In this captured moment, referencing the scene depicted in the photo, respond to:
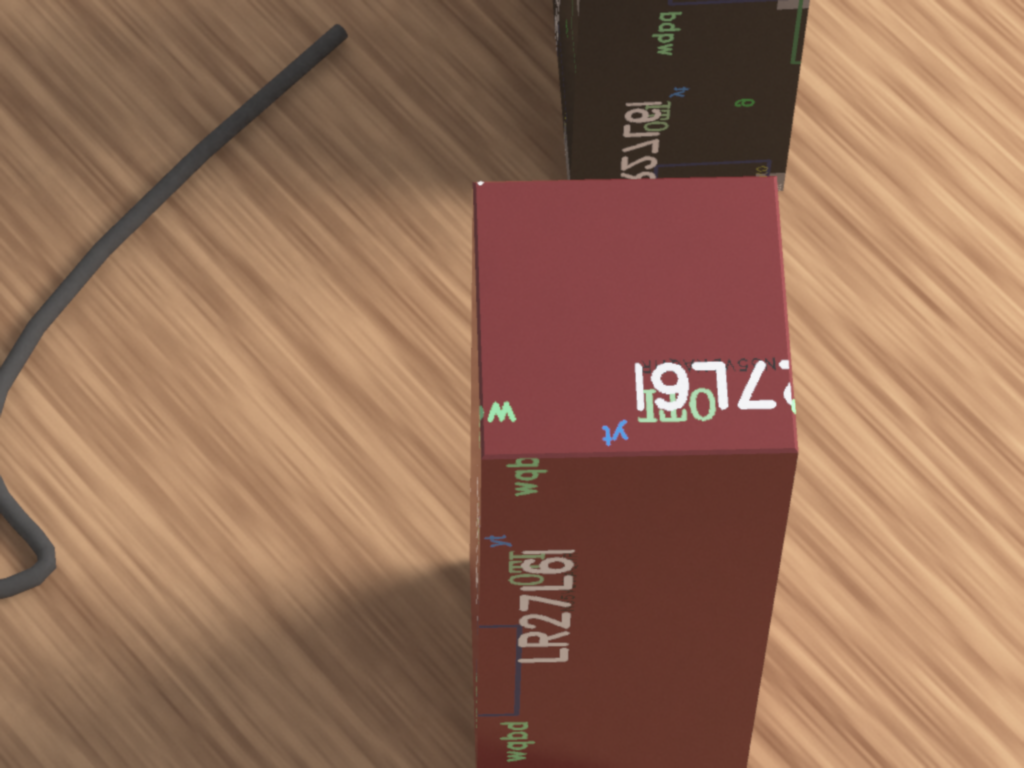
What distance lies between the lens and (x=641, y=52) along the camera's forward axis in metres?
1.020

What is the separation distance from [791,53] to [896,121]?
0.083m

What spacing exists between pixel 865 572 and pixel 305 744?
0.160m

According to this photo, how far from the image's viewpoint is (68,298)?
1.060 m

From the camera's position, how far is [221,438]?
1.042 m

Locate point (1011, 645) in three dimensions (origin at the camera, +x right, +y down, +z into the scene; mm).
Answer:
(135, 71, 1014)

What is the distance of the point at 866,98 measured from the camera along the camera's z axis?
1.102 m

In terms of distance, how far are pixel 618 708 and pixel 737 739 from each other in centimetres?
3.7

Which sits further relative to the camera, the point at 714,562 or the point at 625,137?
the point at 625,137

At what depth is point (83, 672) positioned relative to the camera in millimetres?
1006

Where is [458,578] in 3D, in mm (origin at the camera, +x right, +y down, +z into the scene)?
(-15, 53, 1022)

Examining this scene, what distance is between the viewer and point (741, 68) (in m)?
1.029

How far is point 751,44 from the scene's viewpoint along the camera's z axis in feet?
3.346

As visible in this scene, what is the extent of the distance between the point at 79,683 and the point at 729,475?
9.60 inches

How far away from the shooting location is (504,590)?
88.0 centimetres

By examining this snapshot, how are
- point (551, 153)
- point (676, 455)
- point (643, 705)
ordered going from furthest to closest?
point (551, 153) → point (643, 705) → point (676, 455)

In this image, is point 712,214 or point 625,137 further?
point 625,137
